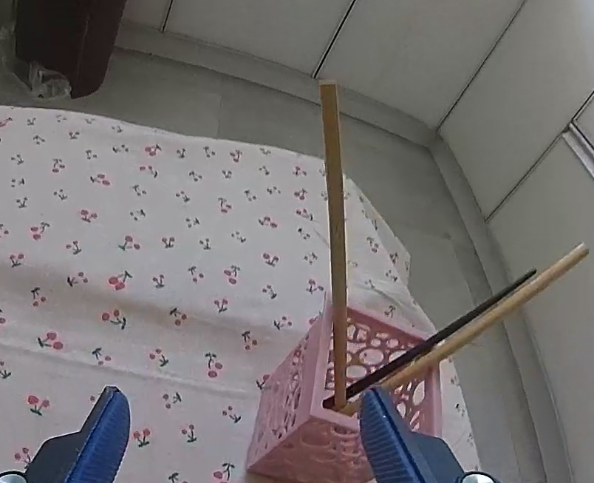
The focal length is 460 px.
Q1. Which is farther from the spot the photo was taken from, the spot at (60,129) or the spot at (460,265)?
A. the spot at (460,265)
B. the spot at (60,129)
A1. A.

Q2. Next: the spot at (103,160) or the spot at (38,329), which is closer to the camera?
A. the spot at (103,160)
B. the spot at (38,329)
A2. B.

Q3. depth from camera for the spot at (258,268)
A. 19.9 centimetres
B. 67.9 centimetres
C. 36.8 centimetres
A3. C.

